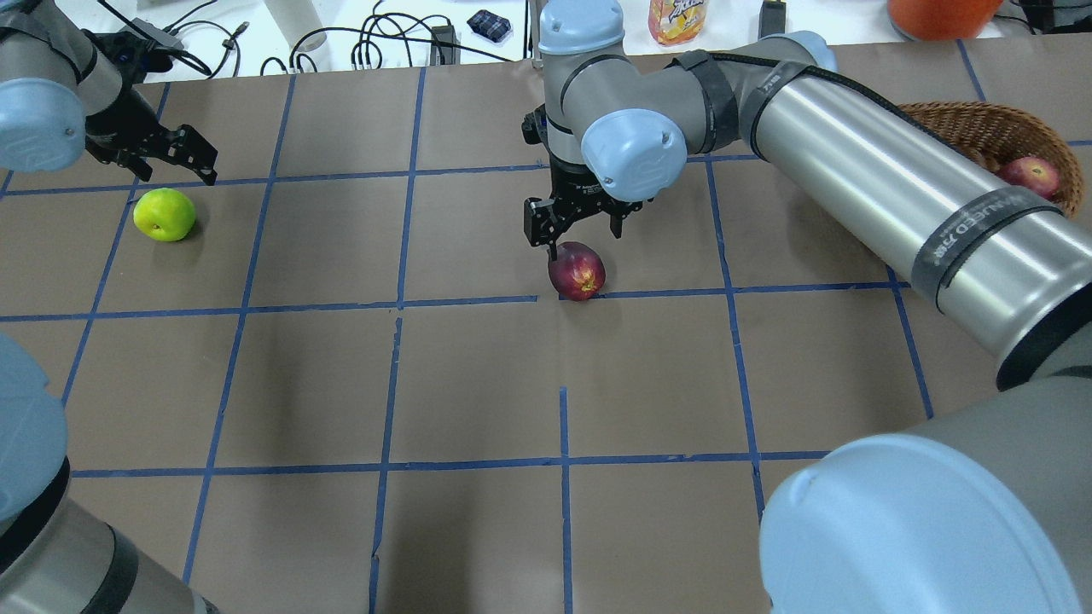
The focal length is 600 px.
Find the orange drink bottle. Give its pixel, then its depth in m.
(670, 23), 1.153 m
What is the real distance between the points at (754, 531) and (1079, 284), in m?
0.549
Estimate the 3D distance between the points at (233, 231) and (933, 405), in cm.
107.1
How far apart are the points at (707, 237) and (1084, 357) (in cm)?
66.2
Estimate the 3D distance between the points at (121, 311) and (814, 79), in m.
0.989
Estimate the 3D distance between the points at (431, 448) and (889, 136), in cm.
63.9
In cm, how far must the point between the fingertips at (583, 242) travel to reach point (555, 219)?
7.6
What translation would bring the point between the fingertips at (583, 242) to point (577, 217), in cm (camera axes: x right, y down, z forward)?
-1.3, -2.2, -7.6
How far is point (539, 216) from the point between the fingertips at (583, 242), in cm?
11.2
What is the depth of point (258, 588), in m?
0.743
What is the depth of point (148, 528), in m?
0.775
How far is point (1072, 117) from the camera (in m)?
0.966
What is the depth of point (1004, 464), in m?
0.202
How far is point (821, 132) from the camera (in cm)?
41.4
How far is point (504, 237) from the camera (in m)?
0.937
